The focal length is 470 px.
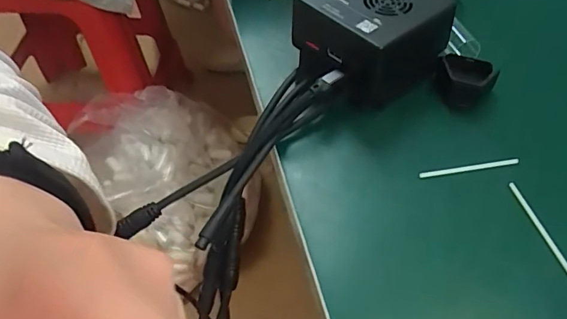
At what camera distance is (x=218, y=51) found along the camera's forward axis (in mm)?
1540

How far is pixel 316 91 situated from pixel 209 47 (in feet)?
4.575

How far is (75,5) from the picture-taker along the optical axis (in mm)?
933

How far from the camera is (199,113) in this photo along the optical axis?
1.048m

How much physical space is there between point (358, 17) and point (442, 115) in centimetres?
8.2

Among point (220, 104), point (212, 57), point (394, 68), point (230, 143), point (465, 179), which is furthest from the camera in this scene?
point (212, 57)

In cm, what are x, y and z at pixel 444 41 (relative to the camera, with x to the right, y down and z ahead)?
(10.7, -7.8, 30.1)

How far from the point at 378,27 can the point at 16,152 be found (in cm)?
18.9

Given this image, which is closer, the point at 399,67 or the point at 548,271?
the point at 548,271

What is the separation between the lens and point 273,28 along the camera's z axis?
37.1 cm

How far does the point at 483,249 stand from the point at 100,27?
913mm

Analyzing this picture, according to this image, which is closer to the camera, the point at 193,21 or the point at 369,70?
the point at 369,70

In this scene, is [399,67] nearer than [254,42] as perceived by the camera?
Yes

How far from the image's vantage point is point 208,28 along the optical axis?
1.601 meters

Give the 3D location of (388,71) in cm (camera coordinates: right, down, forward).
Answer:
(6.4, -5.3, 27.9)

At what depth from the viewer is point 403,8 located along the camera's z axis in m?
0.277

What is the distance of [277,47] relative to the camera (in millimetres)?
367

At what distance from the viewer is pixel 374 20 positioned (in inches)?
10.58

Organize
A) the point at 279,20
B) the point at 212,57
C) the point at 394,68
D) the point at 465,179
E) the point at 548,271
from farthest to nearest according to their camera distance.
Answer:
the point at 212,57
the point at 279,20
the point at 394,68
the point at 465,179
the point at 548,271

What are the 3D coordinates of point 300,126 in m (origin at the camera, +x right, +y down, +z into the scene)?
(0.010, -0.019, 0.276)

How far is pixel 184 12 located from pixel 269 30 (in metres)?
1.344

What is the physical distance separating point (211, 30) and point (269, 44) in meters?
1.297

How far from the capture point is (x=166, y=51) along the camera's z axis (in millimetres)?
1321
